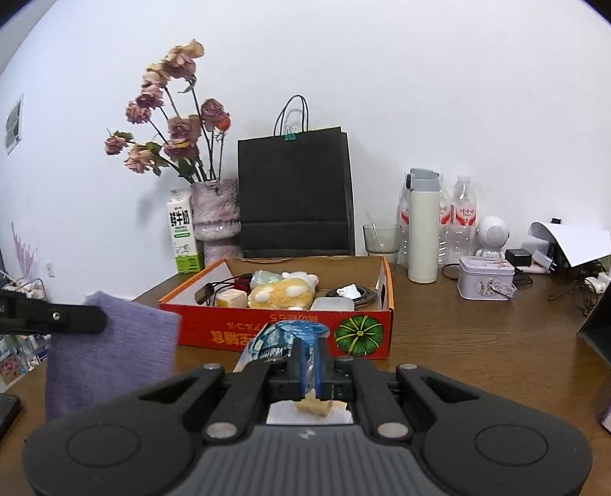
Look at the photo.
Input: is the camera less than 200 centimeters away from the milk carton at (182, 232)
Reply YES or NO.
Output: YES.
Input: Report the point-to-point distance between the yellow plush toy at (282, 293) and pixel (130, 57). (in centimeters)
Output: 100.1 centimeters.
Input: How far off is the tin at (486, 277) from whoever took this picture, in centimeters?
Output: 43.8 centimeters.
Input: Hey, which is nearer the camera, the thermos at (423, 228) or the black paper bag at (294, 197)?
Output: The thermos.
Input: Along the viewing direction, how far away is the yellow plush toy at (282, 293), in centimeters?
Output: 44.0 centimeters.
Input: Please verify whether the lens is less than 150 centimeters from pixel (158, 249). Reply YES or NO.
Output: YES.
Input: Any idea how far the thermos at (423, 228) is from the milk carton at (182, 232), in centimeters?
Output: 58.1 centimeters.
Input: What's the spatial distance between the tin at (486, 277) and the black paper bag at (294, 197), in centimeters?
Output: 41.3 centimeters.
